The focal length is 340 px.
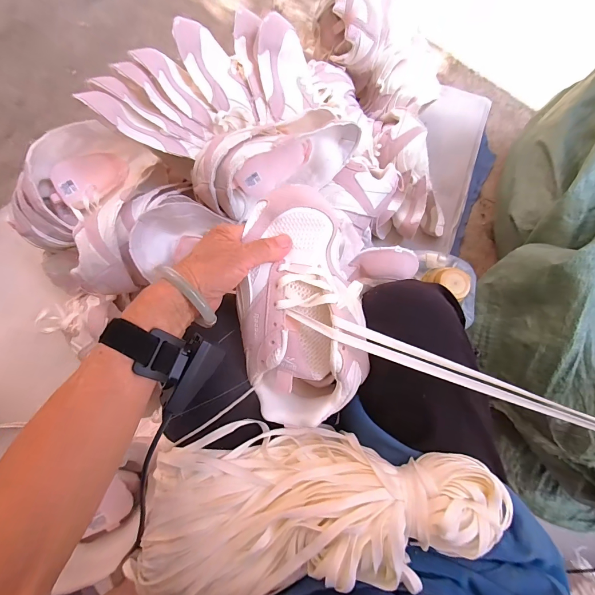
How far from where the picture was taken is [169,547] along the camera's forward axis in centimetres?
30.8

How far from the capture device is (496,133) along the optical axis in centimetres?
87.6

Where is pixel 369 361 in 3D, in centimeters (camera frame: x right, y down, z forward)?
(7.4, 6.6, 34.7)

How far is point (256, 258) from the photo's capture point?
0.290 m

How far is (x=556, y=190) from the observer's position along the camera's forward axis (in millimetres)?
530

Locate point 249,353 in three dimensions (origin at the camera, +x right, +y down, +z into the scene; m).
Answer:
(-0.047, 0.055, 0.330)

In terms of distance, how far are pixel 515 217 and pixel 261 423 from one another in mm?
554

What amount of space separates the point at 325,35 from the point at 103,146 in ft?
1.630

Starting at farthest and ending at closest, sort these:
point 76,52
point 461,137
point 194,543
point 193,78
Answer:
point 76,52 > point 461,137 > point 193,78 > point 194,543

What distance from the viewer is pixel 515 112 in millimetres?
889

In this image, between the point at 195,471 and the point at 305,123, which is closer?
the point at 195,471

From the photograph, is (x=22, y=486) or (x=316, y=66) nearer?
(x=22, y=486)

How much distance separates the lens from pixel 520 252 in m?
0.535

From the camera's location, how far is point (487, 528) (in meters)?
0.257

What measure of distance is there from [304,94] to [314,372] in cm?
45.3

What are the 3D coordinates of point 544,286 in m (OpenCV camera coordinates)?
(0.367, -0.017, 0.500)

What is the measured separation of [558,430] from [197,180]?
2.289 ft

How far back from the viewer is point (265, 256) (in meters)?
0.299

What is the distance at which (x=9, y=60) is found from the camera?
0.937m

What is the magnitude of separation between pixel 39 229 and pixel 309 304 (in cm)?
52.9

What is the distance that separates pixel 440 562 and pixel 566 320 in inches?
14.94

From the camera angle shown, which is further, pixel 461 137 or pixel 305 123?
pixel 461 137

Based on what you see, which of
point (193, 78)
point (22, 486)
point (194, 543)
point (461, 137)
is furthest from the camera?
point (461, 137)
